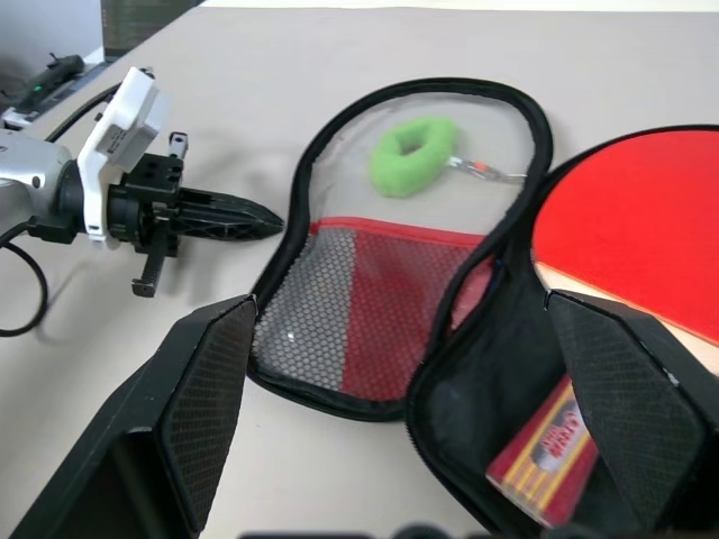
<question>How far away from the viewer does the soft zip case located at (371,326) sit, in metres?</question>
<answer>0.258 m.</answer>
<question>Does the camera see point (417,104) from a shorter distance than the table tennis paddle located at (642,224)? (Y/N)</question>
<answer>N.</answer>
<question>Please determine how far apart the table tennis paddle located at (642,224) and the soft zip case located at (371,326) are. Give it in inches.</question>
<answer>6.3 in.</answer>
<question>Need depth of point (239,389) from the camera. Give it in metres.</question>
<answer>0.093 m.</answer>
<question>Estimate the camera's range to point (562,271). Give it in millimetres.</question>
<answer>234 mm.</answer>
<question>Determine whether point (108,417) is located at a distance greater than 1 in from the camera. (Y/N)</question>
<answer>Y.</answer>
